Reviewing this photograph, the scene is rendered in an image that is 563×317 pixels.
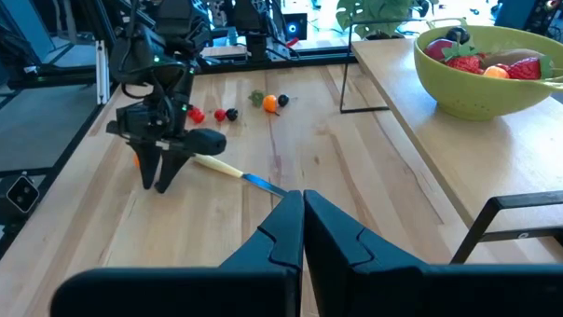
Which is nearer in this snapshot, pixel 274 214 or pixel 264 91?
pixel 274 214

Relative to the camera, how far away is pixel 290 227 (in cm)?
7.5

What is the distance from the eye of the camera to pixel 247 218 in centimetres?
42.8

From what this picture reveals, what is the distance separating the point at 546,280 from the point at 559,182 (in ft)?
1.04

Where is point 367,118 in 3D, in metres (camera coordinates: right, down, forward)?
(0.172, -0.079, 0.605)

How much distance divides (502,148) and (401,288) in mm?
334

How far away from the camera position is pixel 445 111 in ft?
1.17

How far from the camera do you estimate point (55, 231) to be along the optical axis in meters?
0.42

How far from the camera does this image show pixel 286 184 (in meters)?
0.48

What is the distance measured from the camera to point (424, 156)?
1.023 feet

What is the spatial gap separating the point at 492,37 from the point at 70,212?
601 mm

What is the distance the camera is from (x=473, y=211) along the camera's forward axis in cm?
24.8

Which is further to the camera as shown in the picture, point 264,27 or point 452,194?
point 264,27

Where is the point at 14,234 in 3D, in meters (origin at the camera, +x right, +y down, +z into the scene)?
(-0.373, 0.106, 0.416)

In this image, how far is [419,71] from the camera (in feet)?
1.08

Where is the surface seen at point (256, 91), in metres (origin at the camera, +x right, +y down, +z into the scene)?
(-0.054, -0.145, 0.656)

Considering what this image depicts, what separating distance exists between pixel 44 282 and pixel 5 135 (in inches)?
79.65

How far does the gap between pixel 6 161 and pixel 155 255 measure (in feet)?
5.99

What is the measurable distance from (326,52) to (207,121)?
1.305 feet

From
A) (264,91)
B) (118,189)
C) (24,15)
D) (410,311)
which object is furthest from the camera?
(24,15)

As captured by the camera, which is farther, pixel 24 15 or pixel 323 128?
pixel 24 15

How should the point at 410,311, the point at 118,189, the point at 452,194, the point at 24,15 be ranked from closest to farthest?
the point at 410,311 → the point at 452,194 → the point at 118,189 → the point at 24,15

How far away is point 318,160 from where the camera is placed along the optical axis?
0.52 m
